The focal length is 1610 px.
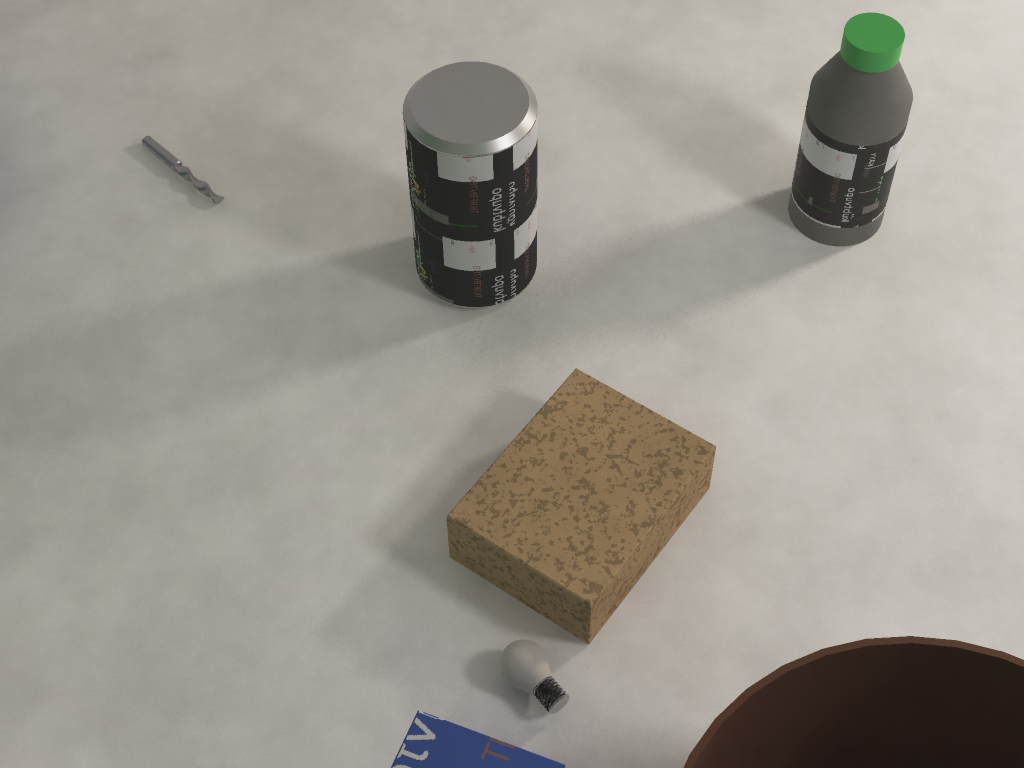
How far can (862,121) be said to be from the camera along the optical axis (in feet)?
2.678

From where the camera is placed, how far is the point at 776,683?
0.611 meters

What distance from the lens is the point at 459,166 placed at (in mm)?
775

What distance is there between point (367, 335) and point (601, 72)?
0.790 feet

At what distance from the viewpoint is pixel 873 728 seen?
0.671 metres

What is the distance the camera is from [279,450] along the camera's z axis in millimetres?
811

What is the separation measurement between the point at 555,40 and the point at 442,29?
0.071 m

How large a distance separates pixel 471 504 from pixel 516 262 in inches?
6.12

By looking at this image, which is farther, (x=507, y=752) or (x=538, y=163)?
(x=538, y=163)

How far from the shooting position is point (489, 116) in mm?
779

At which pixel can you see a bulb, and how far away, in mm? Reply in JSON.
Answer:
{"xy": [532, 674], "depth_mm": 715}

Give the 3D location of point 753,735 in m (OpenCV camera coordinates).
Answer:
(0.095, 0.139, 0.637)

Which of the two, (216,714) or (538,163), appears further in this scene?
(538,163)

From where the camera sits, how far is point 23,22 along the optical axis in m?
1.008

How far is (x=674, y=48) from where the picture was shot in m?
0.988

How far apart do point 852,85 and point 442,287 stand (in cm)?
23.4

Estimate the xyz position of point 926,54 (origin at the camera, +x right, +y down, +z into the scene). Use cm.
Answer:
(25.2, -20.1, 98.2)
